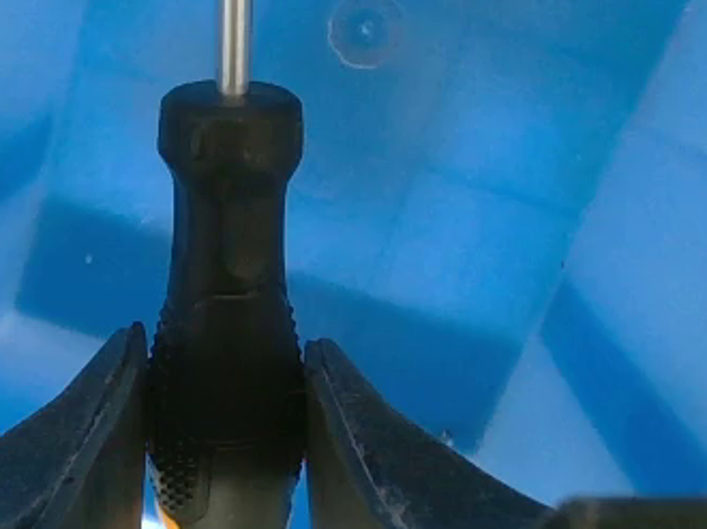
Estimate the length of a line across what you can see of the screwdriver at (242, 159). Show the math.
True size: about 1.9 cm
Opposite edges: (167, 161), (299, 159)
Size in pixels = sqrt((299 - 167)^2 + (161 - 159)^2) = 132 px
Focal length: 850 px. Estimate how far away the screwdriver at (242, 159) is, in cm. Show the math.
Distance = focal length * true size / size in pixels = 850 * 1.9 / 132 = 12.2 cm
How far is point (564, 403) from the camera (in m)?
0.183
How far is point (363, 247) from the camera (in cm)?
20.4
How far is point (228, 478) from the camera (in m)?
0.133
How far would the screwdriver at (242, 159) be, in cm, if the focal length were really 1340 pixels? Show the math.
Distance = focal length * true size / size in pixels = 1340 * 1.9 / 132 = 19.3 cm
